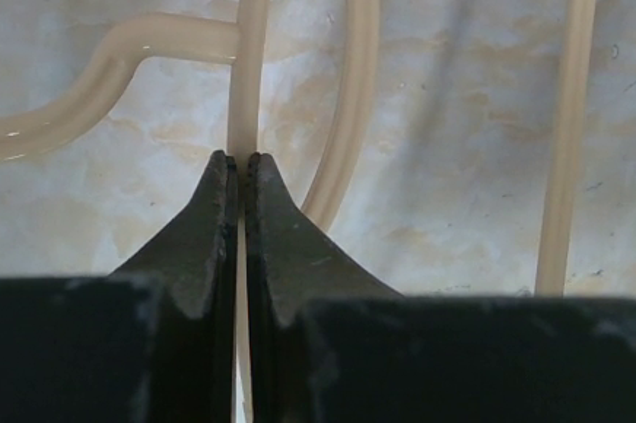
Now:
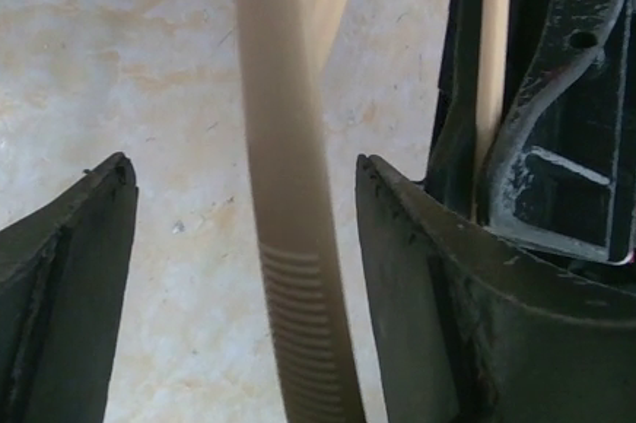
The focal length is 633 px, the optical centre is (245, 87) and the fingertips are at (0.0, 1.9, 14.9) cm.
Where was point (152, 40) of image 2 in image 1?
[535, 81]
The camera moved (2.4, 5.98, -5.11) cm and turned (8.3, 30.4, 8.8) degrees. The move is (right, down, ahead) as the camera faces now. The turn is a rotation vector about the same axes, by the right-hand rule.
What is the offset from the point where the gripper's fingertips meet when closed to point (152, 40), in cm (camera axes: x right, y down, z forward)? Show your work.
Match in image 1: (535, 81)
Lens distortion: small
With the camera's turn undone = (535, 81) rotated by (-8.3, -30.4, -8.8) degrees = (185, 156)
Shift in y = 156 − 40 = 116 px
Pixels from centre = 156 − 87 = 69 px
Depth = (focal length × move down − pixels from centre × move ahead) ÷ shift = (633 × 5.98 − 69 × (-5.11)) ÷ 116 = (3785.34 − (-352.59)) ÷ 116 = 4137.93 ÷ 116 = 35.7 cm
Right of the camera = (x − centre x) × depth ÷ focal length = (152 − 245) × 35.7 ÷ 633 = -5.2 cm
Down from the camera = (y − centre y) × depth ÷ focal length = (40 − 87) × 35.7 ÷ 633 = -2.7 cm
From the fingertips = (right, down, depth) − fingertips = (-5.2, -2.7, 35.7) − (0.0, 1.9, 14.9) = (-5.2, -4.6, 20.8) cm
Between the fingers? no
